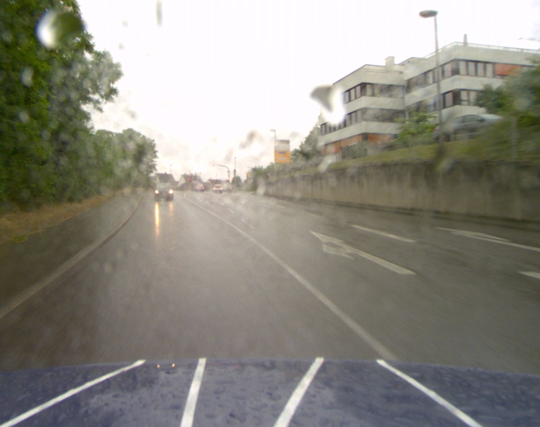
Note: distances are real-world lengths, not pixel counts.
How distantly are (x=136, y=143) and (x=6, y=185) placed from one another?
47717 mm

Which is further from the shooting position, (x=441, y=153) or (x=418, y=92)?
(x=418, y=92)

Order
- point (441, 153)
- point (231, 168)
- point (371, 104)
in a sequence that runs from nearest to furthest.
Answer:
point (441, 153)
point (371, 104)
point (231, 168)

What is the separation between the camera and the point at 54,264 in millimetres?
6185

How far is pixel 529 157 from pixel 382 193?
6.96 m

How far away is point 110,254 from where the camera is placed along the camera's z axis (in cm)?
779

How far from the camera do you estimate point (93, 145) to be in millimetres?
22957

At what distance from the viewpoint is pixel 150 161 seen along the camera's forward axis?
62.5 m

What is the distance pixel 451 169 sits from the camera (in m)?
13.9

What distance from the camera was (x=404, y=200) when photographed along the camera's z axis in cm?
1682

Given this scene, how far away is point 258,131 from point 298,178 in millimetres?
11267

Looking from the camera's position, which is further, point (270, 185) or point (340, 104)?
point (340, 104)

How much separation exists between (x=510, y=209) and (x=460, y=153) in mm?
4510

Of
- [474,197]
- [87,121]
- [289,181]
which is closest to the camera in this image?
[474,197]

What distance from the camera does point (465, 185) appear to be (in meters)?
13.4

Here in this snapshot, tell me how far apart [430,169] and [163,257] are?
11684 millimetres

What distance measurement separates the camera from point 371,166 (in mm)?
19829

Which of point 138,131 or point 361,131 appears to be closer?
point 361,131

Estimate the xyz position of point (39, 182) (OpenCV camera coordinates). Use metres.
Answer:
(-8.07, -1.03, 10.78)

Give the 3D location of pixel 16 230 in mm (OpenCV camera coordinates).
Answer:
(-7120, 533, 8641)

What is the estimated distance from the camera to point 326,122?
53.7m

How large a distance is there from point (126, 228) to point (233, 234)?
4.11m

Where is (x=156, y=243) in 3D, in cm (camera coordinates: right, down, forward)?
(-319, 84, 923)
